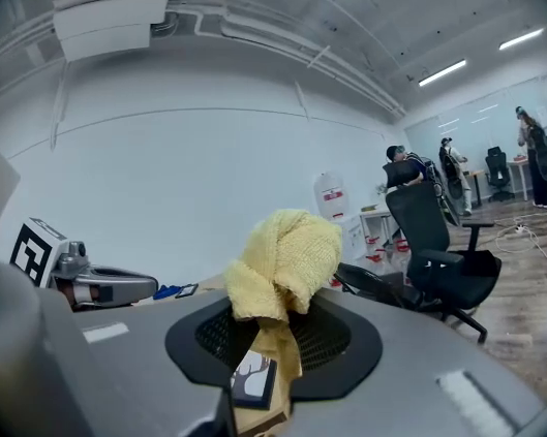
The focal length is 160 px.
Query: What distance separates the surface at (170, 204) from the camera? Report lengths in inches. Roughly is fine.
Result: 39 in
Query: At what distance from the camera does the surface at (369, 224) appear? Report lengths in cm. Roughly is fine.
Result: 208 cm
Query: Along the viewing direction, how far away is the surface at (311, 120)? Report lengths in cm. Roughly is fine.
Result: 180 cm
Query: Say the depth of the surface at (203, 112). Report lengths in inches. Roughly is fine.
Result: 45 in
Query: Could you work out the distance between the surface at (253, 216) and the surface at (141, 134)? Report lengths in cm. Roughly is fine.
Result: 113 cm
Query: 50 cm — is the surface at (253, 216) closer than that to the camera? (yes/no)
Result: no
